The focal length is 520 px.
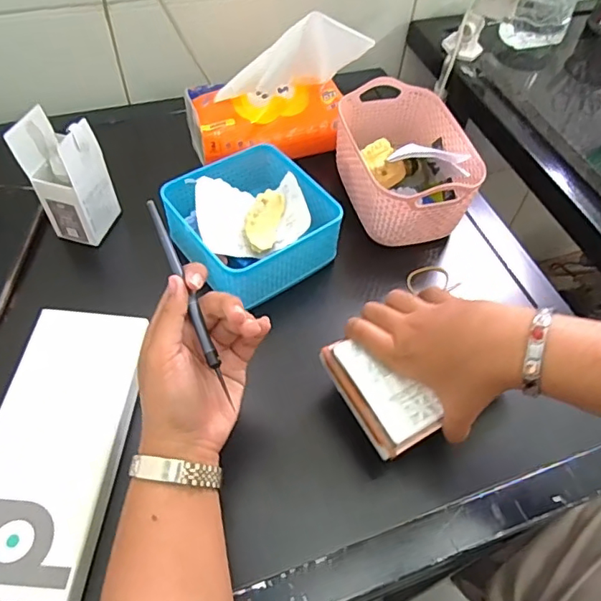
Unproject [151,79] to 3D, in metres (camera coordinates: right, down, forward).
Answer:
(-0.182, -0.270, 0.647)

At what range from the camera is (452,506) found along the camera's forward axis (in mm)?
392

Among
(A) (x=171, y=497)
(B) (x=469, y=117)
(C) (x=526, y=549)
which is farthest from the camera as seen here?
(B) (x=469, y=117)

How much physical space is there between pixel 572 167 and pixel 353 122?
0.24 meters

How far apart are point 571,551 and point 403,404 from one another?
32.6 cm

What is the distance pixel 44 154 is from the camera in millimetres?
476

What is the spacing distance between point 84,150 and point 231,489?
323 mm

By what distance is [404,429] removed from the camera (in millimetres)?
374

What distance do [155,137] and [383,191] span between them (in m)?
0.43

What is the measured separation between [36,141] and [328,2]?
1.527 feet

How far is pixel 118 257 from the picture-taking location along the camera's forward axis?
550 mm

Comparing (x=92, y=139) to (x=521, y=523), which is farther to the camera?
(x=92, y=139)

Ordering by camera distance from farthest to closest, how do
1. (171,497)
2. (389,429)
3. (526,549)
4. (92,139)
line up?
(526,549)
(92,139)
(389,429)
(171,497)

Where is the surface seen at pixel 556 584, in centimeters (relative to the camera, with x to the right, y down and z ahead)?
(26.6, 29.4, 53.1)

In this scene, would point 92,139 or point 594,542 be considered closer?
point 92,139

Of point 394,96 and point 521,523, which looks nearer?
point 521,523

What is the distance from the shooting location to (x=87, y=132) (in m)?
0.47

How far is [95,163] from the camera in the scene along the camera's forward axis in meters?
0.49

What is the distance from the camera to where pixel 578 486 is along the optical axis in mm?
406

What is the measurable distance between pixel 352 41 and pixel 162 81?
0.822ft

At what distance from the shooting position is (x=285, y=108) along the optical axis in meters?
0.57

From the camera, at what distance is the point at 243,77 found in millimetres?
547

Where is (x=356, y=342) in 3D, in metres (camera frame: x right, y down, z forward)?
(0.043, 0.032, 0.402)
